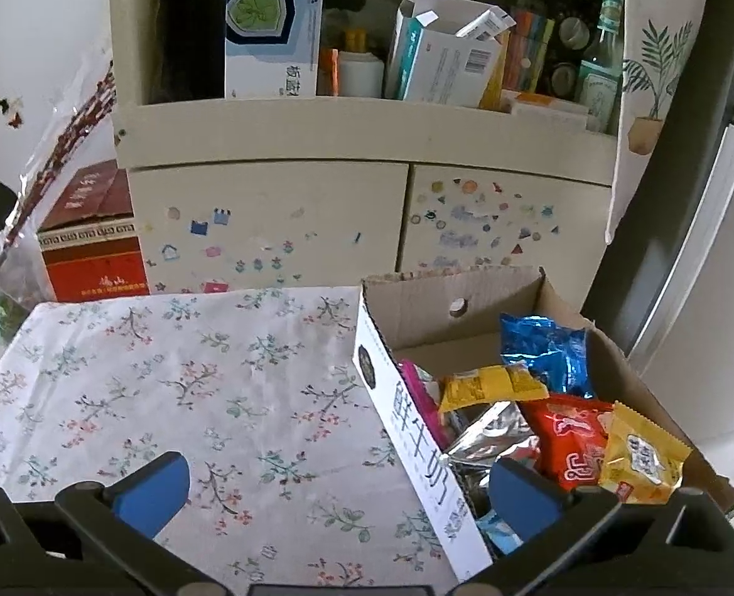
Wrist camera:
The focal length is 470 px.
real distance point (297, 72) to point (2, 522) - 39.7cm
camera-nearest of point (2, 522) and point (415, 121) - point (2, 522)
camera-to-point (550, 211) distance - 47.7cm
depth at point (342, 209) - 44.2cm
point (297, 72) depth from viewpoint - 37.6cm
